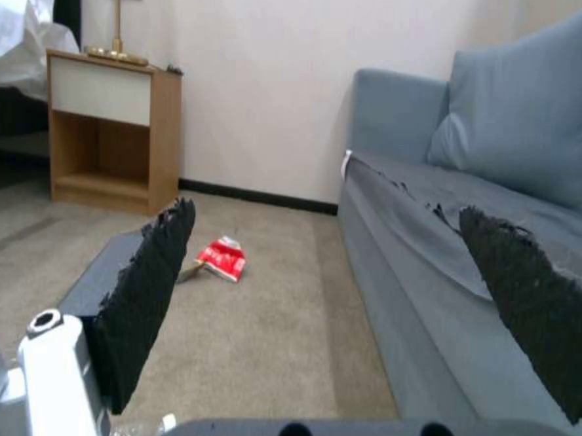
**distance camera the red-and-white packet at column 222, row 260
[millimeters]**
1012 mm

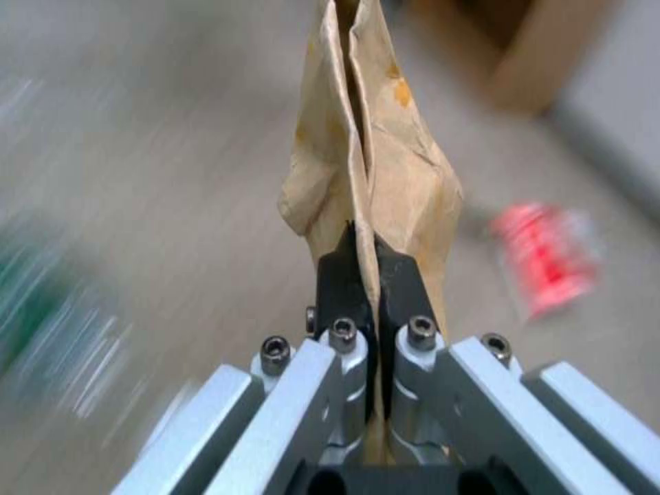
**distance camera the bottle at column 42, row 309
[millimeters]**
303 mm

